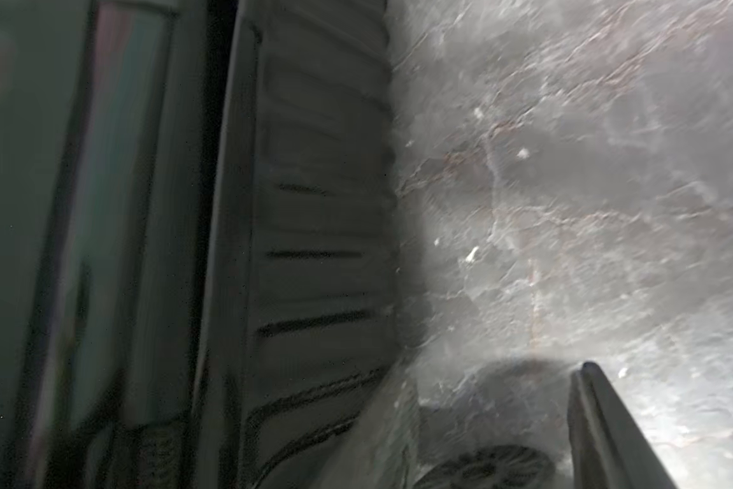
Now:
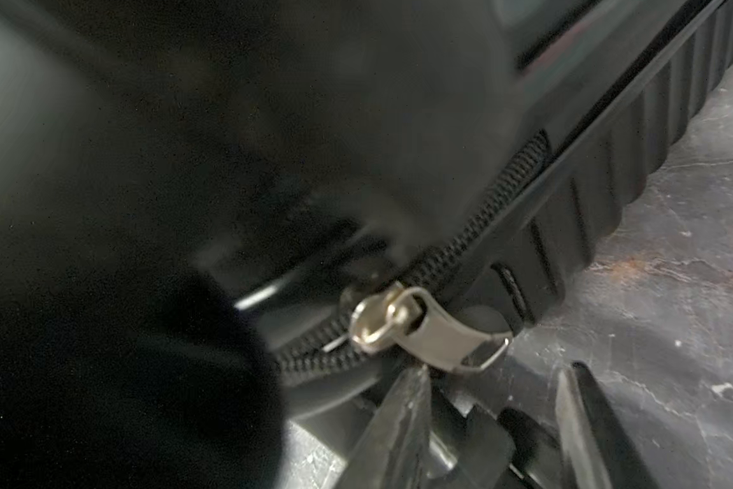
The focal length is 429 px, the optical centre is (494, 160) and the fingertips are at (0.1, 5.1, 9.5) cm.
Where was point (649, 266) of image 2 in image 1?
[398, 193]
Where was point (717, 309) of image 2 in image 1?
[449, 193]
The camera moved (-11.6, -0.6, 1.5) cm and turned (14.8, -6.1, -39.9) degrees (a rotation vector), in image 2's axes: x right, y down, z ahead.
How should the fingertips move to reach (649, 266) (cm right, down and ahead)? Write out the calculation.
Same point in image 1: (398, 193)
Lens distortion: small
Without the rotation = (398, 193) rotated by (-14.8, 6.1, 39.9) degrees = (403, 242)
Parallax in x = 403 - 649 = -246 px
Pixels from centre = 403 - 494 = -91 px
Depth = (focal length * move right - pixels from centre * move ahead) / parallax = (429 * (-11.6) - (-91) * 1.5) / (-246) = (-4976.4 - (-136.5)) / (-246) = -4839.9 / (-246) = 19.7 cm
Right of the camera: about 7.1 cm
Down from the camera: about 4.6 cm
From the fingertips = (right, down, depth) - fingertips = (7.1, 4.6, 19.7) - (0.1, 5.1, 9.5) = (7.0, -0.5, 10.2) cm
Between the fingers? no
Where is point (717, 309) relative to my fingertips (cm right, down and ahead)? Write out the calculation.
Same point in image 1: (449, 193)
Lens distortion: small
Without the rotation = (449, 193) rotated by (-14.8, 6.1, 39.9) degrees = (441, 276)
Parallax in x = 441 - 717 = -276 px
Pixels from centre = 441 - 494 = -53 px
Depth = (focal length * move right - pixels from centre * move ahead) / parallax = (429 * (-11.6) - (-53) * 1.5) / (-276) = (-4976.4 - (-79.5)) / (-276) = -4896.9 / (-276) = 17.7 cm
Right of the camera: about 9.2 cm
Down from the camera: about 5.8 cm
From the fingertips = (right, down, depth) - fingertips = (9.2, 5.8, 17.7) - (0.1, 5.1, 9.5) = (9.1, 0.7, 8.2) cm
Between the fingers? no
